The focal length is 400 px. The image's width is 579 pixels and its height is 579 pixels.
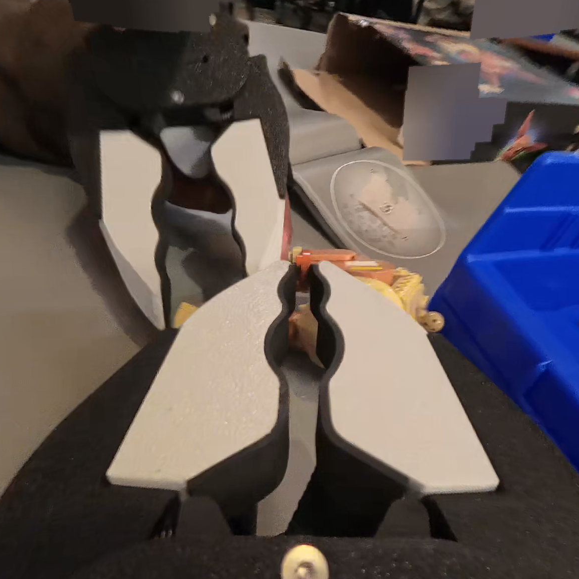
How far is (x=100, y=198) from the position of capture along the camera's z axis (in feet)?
0.601

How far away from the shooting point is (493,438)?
0.070 meters

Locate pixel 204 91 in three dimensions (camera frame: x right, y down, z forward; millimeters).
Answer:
(-39, -92, 188)

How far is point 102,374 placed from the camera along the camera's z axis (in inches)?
7.86

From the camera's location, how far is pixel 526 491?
6.2cm

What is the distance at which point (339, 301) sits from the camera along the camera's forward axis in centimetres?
10.6

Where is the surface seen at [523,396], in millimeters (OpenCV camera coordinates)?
(99, 45, 166)

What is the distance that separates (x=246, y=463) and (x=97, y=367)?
0.159 m

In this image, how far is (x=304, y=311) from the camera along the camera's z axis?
18.9 cm

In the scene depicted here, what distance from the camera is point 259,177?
19.1cm

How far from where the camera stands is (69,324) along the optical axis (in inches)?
8.49

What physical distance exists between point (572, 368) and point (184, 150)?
0.206 metres

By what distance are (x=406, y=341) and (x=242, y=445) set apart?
0.045 m

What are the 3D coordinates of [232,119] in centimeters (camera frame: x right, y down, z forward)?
(-2.7, -8.2, 19.4)

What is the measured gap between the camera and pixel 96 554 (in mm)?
55

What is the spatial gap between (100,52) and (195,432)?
187mm
